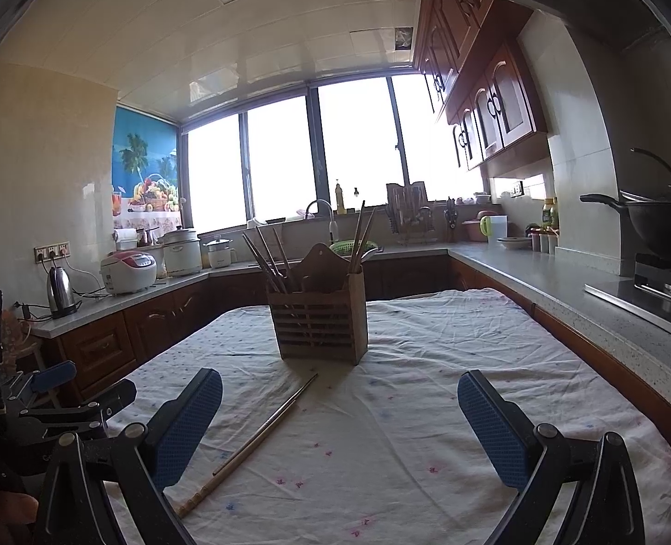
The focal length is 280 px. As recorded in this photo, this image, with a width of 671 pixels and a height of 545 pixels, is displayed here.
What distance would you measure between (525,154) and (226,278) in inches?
70.03

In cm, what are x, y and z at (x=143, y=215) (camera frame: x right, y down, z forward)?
(-152.5, -47.5, 185.9)

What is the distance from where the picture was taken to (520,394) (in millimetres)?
257

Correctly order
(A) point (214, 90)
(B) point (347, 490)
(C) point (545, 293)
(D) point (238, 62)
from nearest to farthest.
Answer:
1. (B) point (347, 490)
2. (C) point (545, 293)
3. (D) point (238, 62)
4. (A) point (214, 90)

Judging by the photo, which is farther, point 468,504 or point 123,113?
point 123,113

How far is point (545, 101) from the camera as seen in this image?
2.113 feet

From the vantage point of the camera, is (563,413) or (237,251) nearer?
(563,413)

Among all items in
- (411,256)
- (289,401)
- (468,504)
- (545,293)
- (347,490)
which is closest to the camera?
(468,504)

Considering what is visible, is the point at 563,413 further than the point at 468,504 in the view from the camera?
Yes

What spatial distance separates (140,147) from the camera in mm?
1760

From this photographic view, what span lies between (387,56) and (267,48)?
916mm

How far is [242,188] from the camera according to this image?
7.574 feet

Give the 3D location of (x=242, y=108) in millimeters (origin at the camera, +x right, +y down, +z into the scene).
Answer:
(-836, -1490, 2161)

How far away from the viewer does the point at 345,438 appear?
0.251 m

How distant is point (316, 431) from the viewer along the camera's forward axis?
0.267m

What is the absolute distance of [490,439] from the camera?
0.239 feet

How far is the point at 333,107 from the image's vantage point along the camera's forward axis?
81.62 inches

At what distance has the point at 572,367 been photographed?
0.270 m

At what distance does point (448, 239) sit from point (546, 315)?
53.25 inches

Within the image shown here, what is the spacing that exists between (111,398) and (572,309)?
0.575 meters

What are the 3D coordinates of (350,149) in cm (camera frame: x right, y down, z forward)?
(11.5, -97.6, 210.6)

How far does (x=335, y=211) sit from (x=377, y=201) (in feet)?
1.161

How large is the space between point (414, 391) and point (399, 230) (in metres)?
1.541
